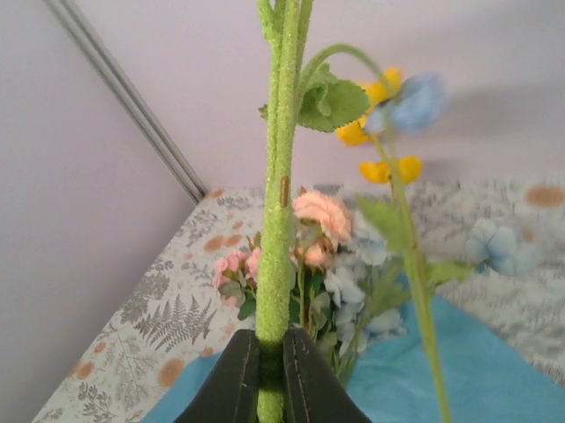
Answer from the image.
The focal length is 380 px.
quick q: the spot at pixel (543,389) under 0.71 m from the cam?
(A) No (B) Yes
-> B
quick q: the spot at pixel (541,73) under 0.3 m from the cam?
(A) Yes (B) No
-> B
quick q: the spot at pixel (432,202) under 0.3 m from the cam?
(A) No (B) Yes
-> A
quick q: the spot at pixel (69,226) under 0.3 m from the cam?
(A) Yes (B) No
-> B
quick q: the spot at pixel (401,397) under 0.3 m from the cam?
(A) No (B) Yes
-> A
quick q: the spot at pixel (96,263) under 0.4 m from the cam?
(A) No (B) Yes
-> A
